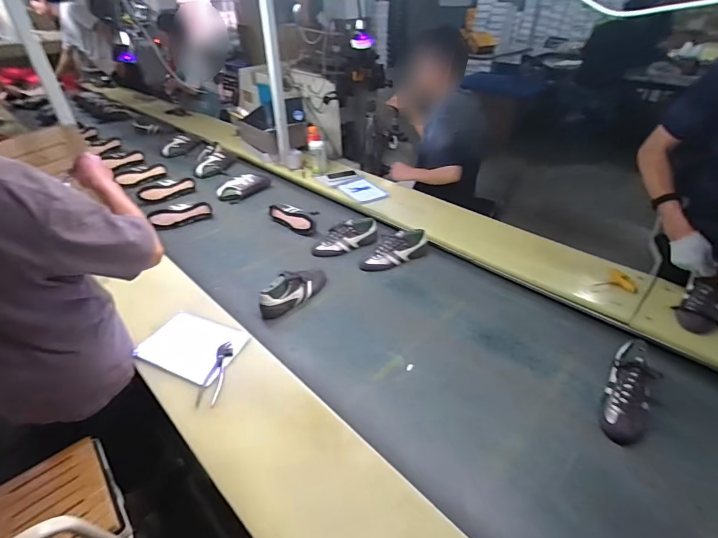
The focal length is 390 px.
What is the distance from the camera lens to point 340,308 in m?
1.268

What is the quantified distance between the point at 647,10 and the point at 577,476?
977mm

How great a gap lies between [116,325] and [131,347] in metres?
0.092

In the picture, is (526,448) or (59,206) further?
(526,448)

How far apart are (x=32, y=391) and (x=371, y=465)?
81.0 cm

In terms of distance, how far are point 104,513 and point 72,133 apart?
131.2 centimetres

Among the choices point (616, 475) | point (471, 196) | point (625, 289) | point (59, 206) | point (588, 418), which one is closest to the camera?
point (59, 206)

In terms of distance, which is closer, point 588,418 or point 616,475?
point 616,475

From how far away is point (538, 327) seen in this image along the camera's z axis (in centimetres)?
114.7

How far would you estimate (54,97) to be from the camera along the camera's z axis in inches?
54.08

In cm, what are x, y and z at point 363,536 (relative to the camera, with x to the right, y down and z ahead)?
(0.8, 47.3, 69.1)

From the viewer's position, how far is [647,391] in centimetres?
95.9

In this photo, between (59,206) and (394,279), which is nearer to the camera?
(59,206)

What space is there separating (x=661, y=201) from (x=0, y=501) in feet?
6.567

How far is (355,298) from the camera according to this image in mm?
1323

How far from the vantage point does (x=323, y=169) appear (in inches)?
84.87

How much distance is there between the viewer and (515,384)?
1013mm

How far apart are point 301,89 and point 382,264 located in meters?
1.724

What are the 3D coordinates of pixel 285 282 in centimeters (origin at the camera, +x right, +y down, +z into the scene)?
(-23.8, 4.4, 126.3)

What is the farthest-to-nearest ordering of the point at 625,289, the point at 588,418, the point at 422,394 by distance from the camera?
the point at 625,289
the point at 422,394
the point at 588,418

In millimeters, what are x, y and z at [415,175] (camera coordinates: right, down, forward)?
(307, -507, 2120)

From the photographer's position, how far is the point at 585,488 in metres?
0.793

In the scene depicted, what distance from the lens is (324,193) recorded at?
6.553 ft
